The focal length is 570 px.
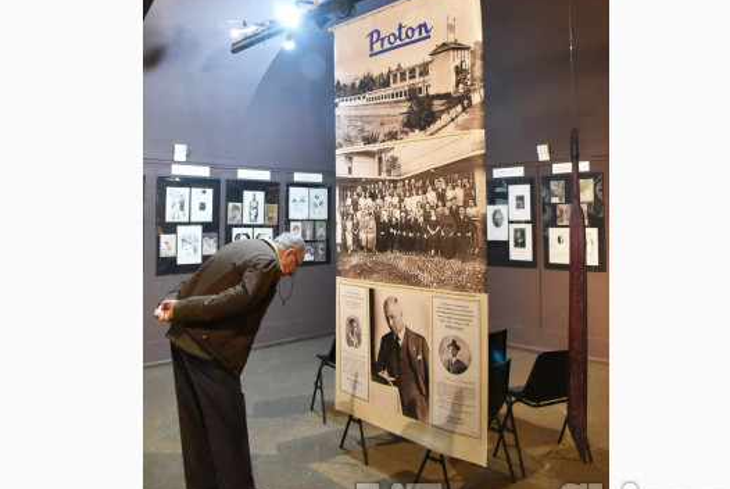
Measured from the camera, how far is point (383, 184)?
3.16 metres

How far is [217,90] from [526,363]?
474cm

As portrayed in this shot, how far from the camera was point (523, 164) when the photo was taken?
6663 millimetres

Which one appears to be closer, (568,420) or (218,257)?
(218,257)

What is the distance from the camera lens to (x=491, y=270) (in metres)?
7.11

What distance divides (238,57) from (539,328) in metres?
4.80

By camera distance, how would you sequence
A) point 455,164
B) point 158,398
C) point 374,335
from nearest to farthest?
point 455,164
point 374,335
point 158,398

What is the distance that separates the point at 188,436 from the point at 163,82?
4.51m

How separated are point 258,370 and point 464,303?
13.1 ft

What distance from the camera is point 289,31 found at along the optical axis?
6229 millimetres

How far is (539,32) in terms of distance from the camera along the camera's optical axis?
638cm

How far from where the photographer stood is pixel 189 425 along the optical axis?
296cm

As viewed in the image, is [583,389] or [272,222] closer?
[583,389]

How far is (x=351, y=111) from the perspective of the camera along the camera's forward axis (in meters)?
3.34

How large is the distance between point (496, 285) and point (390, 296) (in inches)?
166

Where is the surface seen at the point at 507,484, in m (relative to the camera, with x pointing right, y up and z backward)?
(0.86, -1.45, -3.38)

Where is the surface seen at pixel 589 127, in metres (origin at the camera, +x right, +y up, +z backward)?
(2.39, 1.25, -6.00)

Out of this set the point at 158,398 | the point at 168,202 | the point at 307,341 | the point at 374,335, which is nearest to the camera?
the point at 374,335

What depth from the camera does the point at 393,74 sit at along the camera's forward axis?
10.1ft

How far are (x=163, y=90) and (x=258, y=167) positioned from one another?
144cm

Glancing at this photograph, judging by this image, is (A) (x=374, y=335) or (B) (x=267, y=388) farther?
(B) (x=267, y=388)

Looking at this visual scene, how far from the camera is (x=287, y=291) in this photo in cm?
751

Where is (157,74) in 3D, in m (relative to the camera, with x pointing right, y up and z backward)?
(-2.26, 1.85, -6.24)
